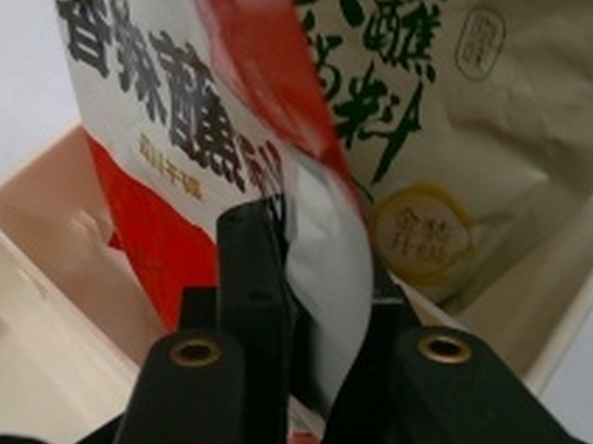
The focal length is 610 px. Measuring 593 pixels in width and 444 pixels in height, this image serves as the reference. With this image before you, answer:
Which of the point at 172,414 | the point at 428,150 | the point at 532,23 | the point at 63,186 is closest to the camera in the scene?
the point at 172,414

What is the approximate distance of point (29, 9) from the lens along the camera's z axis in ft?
0.936

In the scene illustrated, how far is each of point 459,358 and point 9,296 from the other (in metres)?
0.168

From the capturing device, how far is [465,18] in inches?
5.00

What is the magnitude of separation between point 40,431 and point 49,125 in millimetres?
127

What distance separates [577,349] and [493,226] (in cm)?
9.7

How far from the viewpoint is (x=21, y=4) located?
286 mm

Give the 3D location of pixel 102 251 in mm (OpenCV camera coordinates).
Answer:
(-71, 11, 216)

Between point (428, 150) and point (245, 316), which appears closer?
point (245, 316)

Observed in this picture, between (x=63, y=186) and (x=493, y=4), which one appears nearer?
(x=493, y=4)

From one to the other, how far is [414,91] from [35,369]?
148mm

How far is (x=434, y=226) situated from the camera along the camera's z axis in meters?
0.159

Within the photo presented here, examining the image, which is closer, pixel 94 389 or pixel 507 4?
pixel 507 4

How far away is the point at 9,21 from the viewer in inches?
11.03

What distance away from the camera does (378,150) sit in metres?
0.159

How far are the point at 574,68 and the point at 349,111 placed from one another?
0.184 feet

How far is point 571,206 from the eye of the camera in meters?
0.136

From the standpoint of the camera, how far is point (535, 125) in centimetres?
13.0

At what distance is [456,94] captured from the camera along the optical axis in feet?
0.458

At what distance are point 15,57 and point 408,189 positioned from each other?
20.4cm

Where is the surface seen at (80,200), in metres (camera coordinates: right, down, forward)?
(-0.073, -0.007, 0.200)

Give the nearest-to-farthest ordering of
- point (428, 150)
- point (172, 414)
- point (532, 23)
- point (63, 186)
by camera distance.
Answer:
point (172, 414)
point (532, 23)
point (428, 150)
point (63, 186)

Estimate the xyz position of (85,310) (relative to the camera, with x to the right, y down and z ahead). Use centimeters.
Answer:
(-7.2, 3.0, 20.3)
